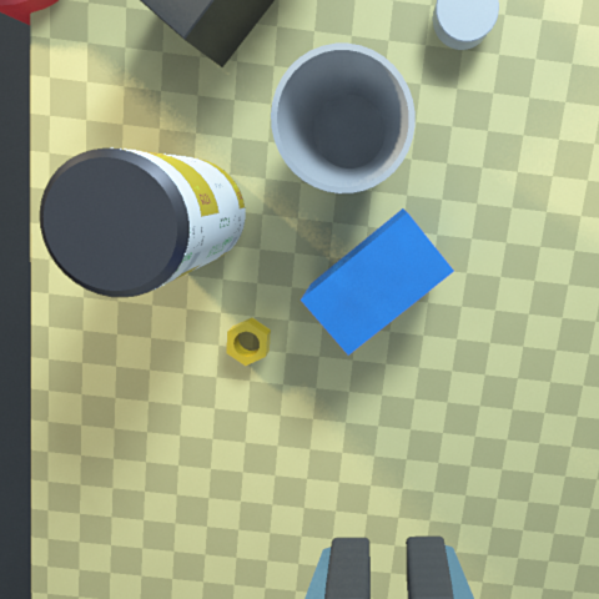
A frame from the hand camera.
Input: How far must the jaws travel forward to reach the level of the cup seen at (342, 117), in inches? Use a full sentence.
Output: Projected onto the approach axis, the distance from the fingertips to the cup seen at (342, 117) comes to 10.8 inches.
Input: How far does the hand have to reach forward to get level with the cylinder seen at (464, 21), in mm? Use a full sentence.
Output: The cylinder seen at (464, 21) lies ahead of the gripper tips, along the gripper axis, by 257 millimeters.
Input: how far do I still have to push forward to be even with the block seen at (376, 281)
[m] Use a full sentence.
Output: Only counting the approach direction, the block seen at (376, 281) is forward of the fingertip plane by 0.224 meters.
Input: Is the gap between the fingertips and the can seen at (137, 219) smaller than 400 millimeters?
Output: yes
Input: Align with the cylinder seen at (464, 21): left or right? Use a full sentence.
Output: Measured against the claw, the cylinder seen at (464, 21) lies right.
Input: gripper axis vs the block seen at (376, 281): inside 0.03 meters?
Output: yes
